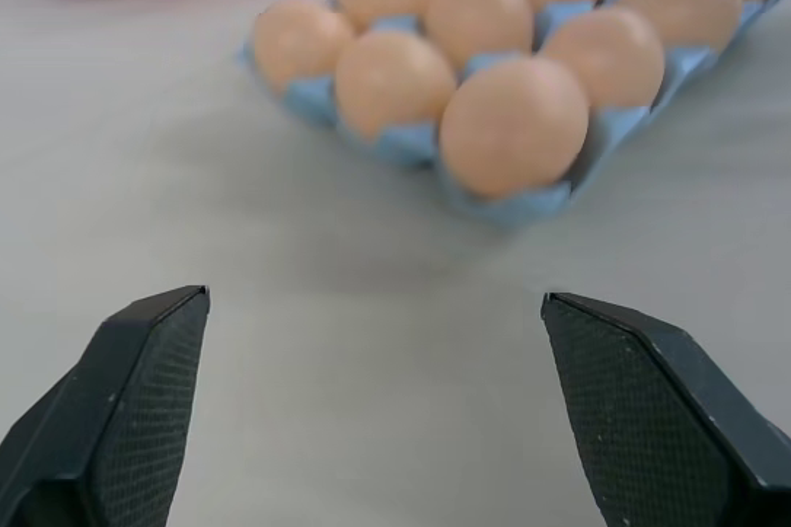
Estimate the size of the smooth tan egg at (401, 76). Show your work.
Actual size ~ 4.0 cm
Opposite edges: (335, 97), (448, 63)
Apparent size = sqrt((448 - 335)**2 + (97 - 63)**2) = 118 px
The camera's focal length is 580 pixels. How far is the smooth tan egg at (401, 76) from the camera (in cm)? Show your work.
Depth = focal length * actual size / apparent size = 580 * 4.0 / 118 = 19.7 cm
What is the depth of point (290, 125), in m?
0.23
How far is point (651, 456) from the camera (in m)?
0.07
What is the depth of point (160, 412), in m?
0.07
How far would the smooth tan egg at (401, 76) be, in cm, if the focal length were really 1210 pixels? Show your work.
Depth = focal length * actual size / apparent size = 1210 * 4.0 / 118 = 41.0 cm
